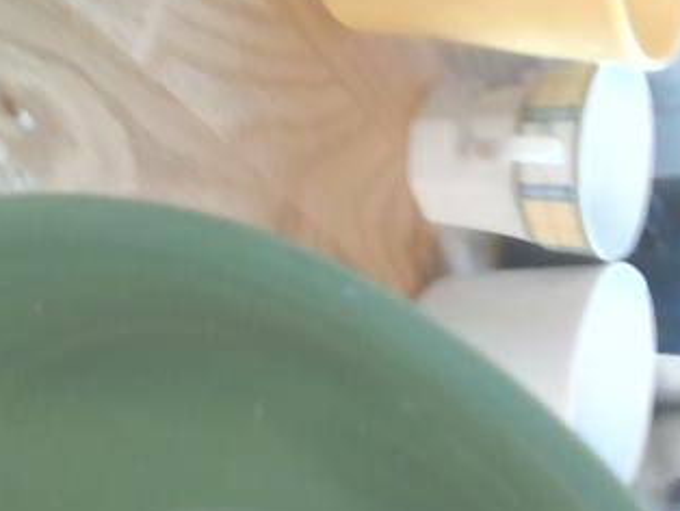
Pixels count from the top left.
Q1. Which is nearer to the camera, would you say: pixel (670, 477) or pixel (512, 7)?
A1. The closer one is pixel (512, 7).

